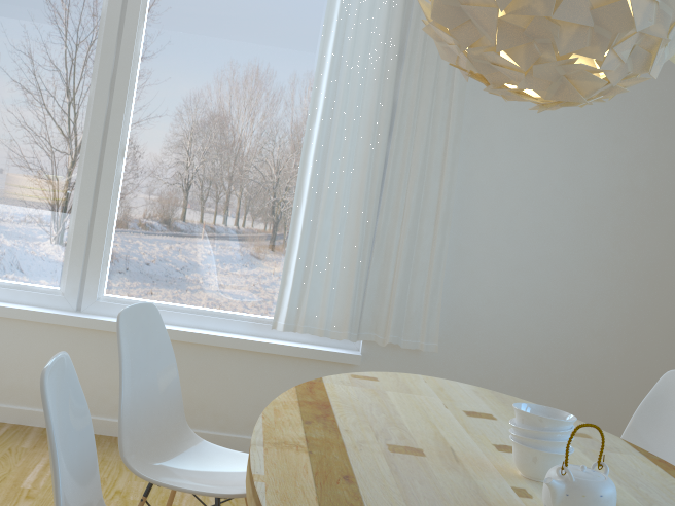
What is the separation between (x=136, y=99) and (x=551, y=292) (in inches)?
87.3

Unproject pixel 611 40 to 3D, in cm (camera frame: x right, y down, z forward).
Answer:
(56, -43, 184)

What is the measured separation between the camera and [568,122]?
174 inches

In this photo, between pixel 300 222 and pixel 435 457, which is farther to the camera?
pixel 300 222

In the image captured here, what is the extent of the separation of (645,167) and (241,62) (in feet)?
6.70

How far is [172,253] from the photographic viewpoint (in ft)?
14.4

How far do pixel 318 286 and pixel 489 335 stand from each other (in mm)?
886

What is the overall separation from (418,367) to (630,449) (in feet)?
6.16

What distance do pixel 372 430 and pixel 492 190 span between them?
2.24 m

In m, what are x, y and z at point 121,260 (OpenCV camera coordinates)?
(-1.04, 0.04, 4.38)

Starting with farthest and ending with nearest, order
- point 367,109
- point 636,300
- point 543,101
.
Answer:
point 636,300, point 367,109, point 543,101

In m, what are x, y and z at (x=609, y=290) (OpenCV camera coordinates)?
(1.33, 0.18, 4.53)

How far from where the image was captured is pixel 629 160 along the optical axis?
14.7ft

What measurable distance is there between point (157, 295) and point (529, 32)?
9.61 feet

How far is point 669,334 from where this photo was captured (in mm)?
4577

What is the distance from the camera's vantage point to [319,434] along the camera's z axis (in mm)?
2307

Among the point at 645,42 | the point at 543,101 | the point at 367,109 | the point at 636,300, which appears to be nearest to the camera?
the point at 645,42

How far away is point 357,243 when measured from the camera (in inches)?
168

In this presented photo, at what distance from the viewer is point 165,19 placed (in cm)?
429

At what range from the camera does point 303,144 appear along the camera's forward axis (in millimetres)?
4294

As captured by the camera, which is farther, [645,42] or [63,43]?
[63,43]

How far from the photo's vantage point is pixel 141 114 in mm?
4321
